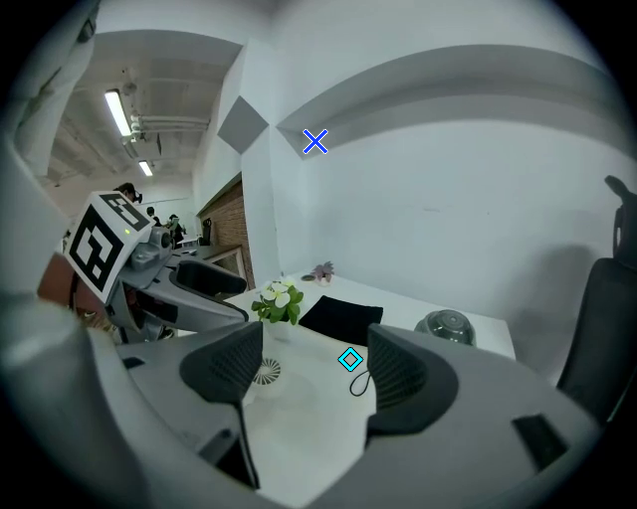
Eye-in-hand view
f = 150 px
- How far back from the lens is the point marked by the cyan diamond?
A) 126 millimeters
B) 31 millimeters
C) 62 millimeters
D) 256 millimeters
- D) 256 millimeters
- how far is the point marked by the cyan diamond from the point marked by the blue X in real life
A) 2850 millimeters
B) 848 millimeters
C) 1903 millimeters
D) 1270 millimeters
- B) 848 millimeters
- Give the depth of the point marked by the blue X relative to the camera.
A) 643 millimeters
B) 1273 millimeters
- A) 643 millimeters
